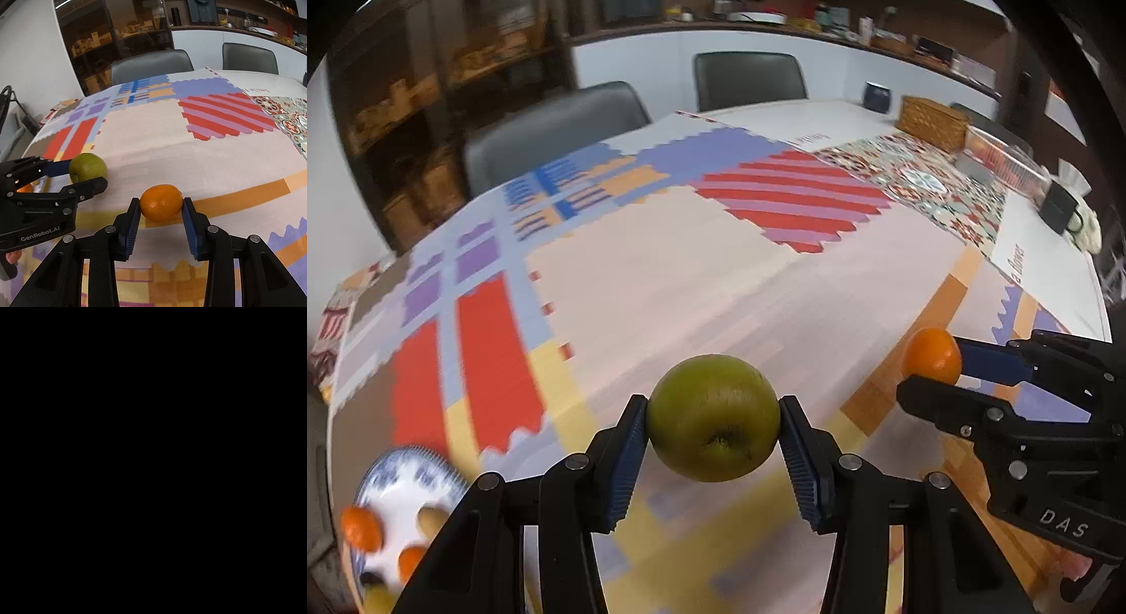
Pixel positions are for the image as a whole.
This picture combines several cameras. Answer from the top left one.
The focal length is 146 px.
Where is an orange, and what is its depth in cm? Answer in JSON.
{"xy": [161, 203], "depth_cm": 10.4}
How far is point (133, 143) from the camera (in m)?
0.252
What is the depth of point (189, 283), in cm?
10.3
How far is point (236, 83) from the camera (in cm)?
38.0
